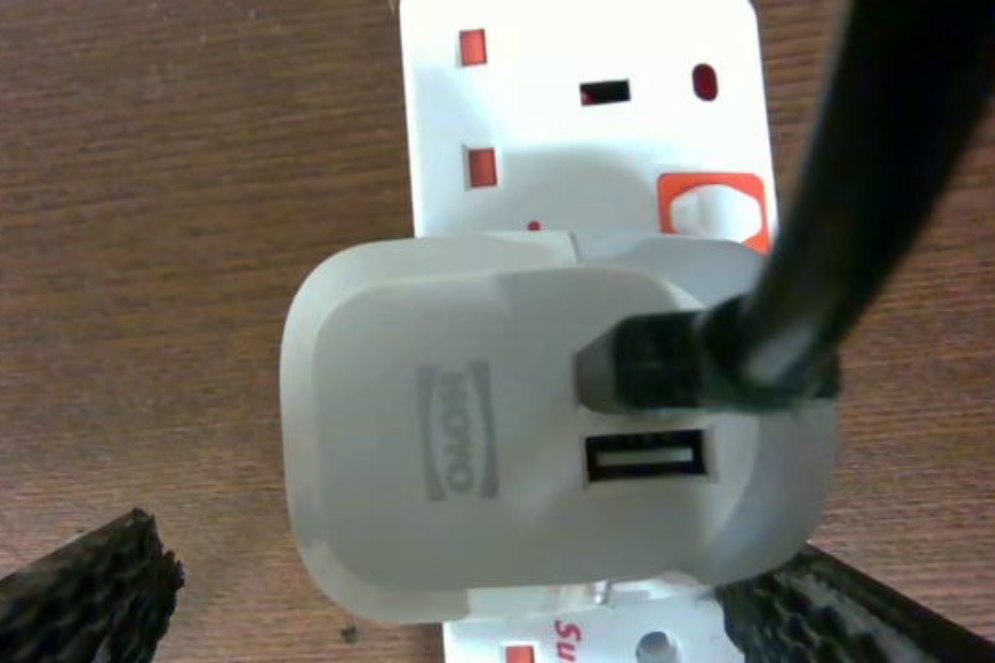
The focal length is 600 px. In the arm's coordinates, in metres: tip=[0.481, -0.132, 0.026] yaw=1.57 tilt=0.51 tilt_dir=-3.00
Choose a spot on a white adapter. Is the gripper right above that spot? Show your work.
White adapter: at (551, 442)
Spot straight below the gripper: (452, 548)
Offset right in the image ≈ 0.014 m
Offset up in the image ≈ 0.020 m
Image right, in the arm's axes = (cos(yaw), sin(yaw)) = (cos(1.57), sin(1.57)) = (0.001, 1.000)
Image up, in the arm's axes = (-sin(yaw), cos(yaw)) = (-1.000, 0.001)
Move = offset right × image right + offset up × image up = 0.014 × (0.001, 1.000) + 0.020 × (-1.000, 0.001) = (-0.020, 0.014) m
Target = tip + move = (0.481, -0.132) + (-0.020, 0.014) = (0.461, -0.118) m
Length of the move = √((-0.020)² + 0.014²) = 0.024 m
Lined up (within 0.02 m)? 0.024 ≥ 0.02, so no
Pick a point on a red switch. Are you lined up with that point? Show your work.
Red switch: at (715, 203)
Spot straight below the gripper: (452, 548)
Offset right in the image ≈ 0.048 m
Offset up in the image ≈ 0.060 m
Image right, in the arm's axes = (cos(yaw), sin(yaw)) = (cos(1.57), sin(1.57)) = (0.001, 1.000)
Image up, in the arm's axes = (-sin(yaw), cos(yaw)) = (-1.000, 0.001)
Move = offset right × image right + offset up × image up = 0.048 × (0.001, 1.000) + 0.060 × (-1.000, 0.001) = (-0.060, 0.048) m
Target = tip + move = (0.481, -0.132) + (-0.060, 0.048) = (0.421, -0.084) m
Length of the move = √((-0.060)² + 0.048²) = 0.077 m
Lined up (within 0.02 m)? 0.077 ≥ 0.02, so no
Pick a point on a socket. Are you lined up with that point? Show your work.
Socket: at (586, 111)
Spot straight below the gripper: (452, 548)
Offset right in the image ≈ 0.024 m
Offset up in the image ≈ 0.078 m
Image right, in the arm's axes = (cos(yaw), sin(yaw)) = (cos(1.57), sin(1.57)) = (0.001, 1.000)
Image up, in the arm's axes = (-sin(yaw), cos(yaw)) = (-1.000, 0.001)
Move = offset right × image right + offset up × image up = 0.024 × (0.001, 1.000) + 0.078 × (-1.000, 0.001) = (-0.078, 0.024) m
Target = tip + move = (0.481, -0.132) + (-0.078, 0.024) = (0.403, -0.108) m
Length of the move = √((-0.078)² + 0.024²) = 0.082 m
Lined up (within 0.02 m)? 0.082 ≥ 0.02, so no
